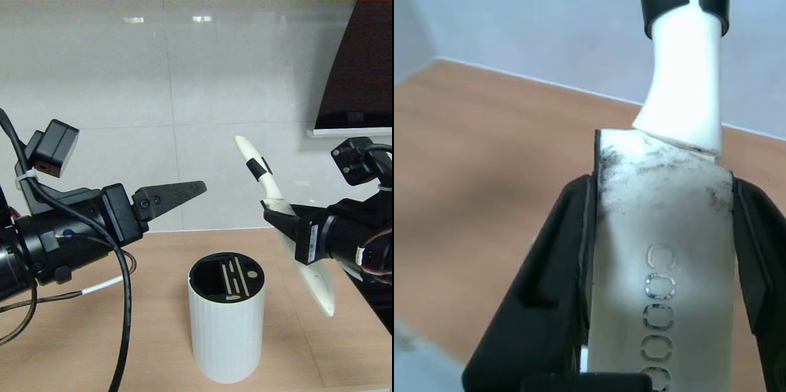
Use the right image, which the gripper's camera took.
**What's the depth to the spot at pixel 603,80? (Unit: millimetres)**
around 829 millimetres

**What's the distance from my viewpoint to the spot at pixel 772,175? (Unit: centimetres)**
around 61.6 centimetres

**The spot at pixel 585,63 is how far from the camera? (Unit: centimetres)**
around 82.7 centimetres

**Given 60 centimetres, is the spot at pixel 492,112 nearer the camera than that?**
nope

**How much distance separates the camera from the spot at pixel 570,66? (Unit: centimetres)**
around 85.7 centimetres

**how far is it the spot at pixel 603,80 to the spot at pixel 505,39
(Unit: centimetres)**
around 26.3 centimetres

